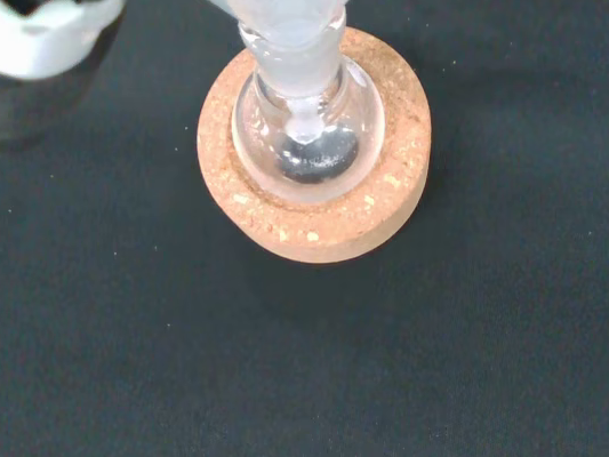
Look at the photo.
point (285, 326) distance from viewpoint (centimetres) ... 24.4
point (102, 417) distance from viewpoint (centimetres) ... 24.5
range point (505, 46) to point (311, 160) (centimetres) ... 9.1
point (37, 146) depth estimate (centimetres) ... 27.6
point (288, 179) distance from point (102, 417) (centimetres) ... 10.7
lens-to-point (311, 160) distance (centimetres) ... 22.3
